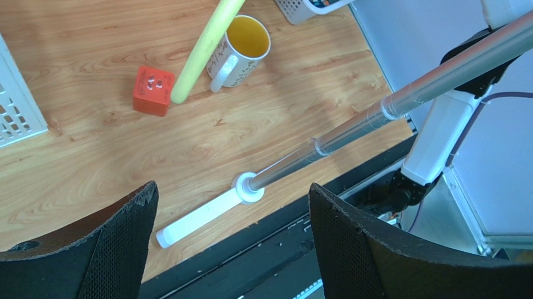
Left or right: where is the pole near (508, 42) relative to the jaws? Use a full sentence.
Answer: To bring the tool in line with the pole near (508, 42), nudge it right.
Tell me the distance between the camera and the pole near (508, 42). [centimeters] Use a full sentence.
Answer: Measured from the camera, the pole near (508, 42) is 18.0 centimeters away.
